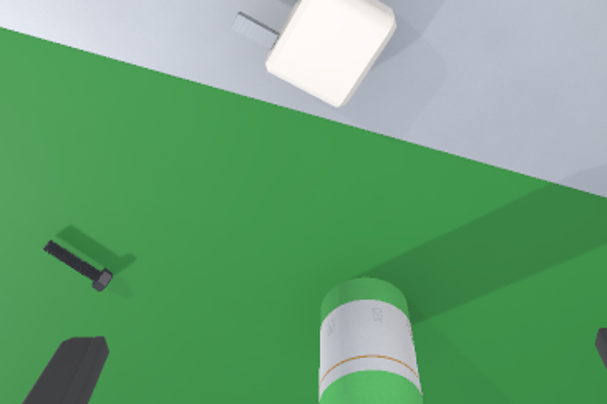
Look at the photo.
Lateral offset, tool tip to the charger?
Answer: 8 mm left
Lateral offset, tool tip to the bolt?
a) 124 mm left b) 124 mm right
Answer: a) 124 mm left
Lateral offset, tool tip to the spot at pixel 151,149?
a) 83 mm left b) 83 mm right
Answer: a) 83 mm left
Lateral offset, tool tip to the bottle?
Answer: 11 mm right
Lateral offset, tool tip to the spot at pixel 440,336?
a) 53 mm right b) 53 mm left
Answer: a) 53 mm right
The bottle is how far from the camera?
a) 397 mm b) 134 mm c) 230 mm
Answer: c) 230 mm
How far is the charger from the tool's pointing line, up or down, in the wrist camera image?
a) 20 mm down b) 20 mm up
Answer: b) 20 mm up
